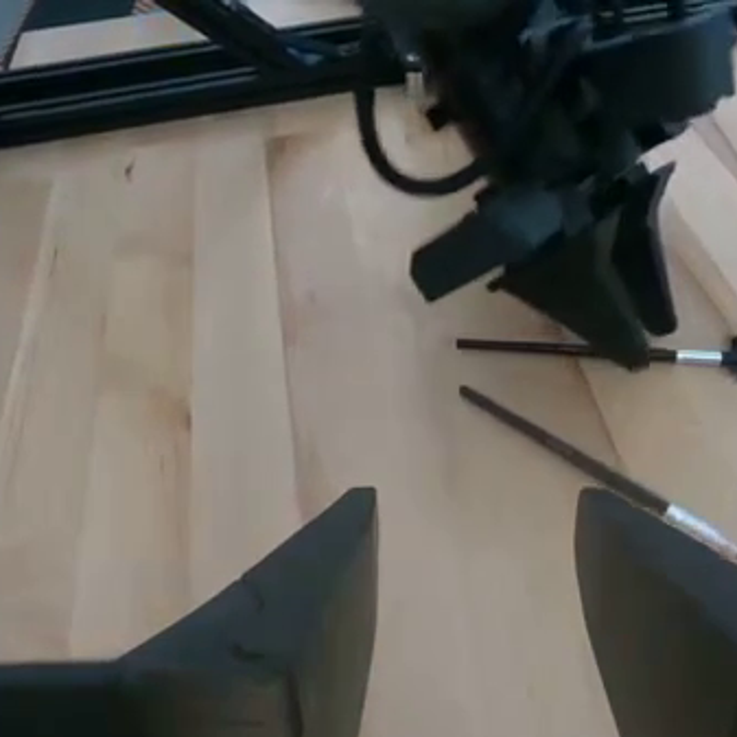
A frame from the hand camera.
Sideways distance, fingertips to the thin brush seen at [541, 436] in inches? right: 1.7 in
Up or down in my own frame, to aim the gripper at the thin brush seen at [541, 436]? down
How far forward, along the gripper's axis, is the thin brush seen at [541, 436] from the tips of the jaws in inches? approx. 7.5 in
